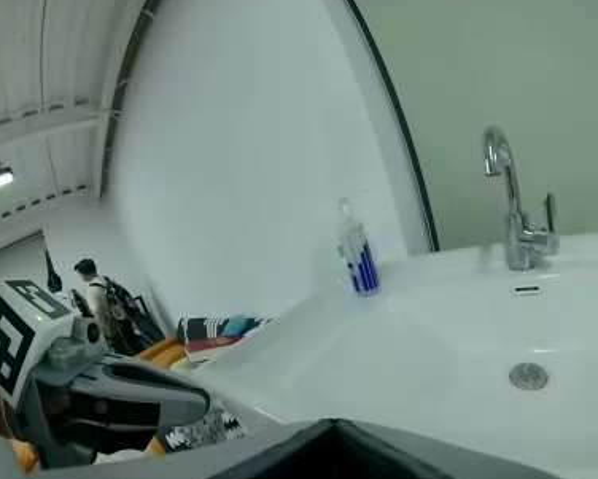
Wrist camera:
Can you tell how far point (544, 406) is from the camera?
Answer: 17.4 cm
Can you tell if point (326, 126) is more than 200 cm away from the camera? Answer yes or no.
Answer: no
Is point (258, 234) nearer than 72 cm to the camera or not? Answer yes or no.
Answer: no
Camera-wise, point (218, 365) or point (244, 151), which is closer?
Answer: point (218, 365)
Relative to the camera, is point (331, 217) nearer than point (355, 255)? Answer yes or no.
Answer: no
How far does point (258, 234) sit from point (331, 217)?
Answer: 36.2 cm
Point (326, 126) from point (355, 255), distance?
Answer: 37.1 cm
